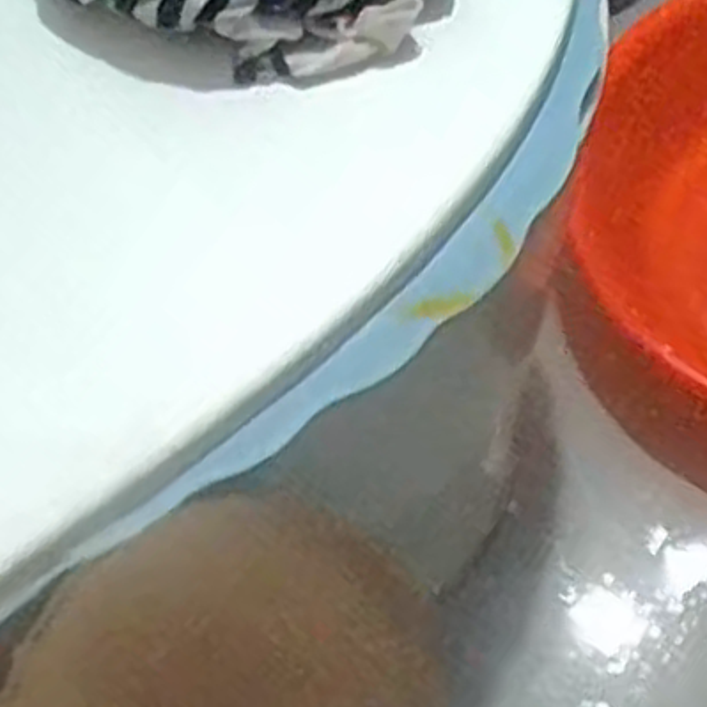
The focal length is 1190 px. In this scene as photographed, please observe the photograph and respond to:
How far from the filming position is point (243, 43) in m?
0.43

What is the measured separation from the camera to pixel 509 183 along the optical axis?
0.43m

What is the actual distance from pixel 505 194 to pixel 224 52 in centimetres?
12.0

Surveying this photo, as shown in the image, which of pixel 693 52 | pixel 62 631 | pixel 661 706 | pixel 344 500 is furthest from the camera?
pixel 693 52

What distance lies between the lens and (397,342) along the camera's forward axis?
1.380 feet

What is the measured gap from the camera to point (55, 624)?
37.4cm

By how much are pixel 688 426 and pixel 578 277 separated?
0.468ft

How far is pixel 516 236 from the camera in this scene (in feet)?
1.43

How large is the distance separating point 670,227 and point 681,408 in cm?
12.9

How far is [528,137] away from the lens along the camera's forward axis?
442mm

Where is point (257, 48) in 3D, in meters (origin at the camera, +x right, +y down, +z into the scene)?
(-0.036, -0.113, 0.437)

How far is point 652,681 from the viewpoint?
0.73 meters

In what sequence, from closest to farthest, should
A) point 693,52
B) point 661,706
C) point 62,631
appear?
point 62,631
point 661,706
point 693,52

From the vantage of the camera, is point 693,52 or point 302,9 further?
point 693,52

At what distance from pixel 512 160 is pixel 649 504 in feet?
1.49

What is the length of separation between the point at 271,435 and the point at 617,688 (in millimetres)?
409

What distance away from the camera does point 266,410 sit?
409 millimetres

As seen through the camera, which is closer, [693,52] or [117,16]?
[117,16]

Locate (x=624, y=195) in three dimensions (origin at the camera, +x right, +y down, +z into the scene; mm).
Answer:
(192, -112, 828)

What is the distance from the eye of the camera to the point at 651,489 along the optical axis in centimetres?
84.0

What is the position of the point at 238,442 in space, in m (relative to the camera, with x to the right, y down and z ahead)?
(-0.038, 0.029, 0.409)

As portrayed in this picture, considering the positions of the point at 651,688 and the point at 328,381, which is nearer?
the point at 328,381

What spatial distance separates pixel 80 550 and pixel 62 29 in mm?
214
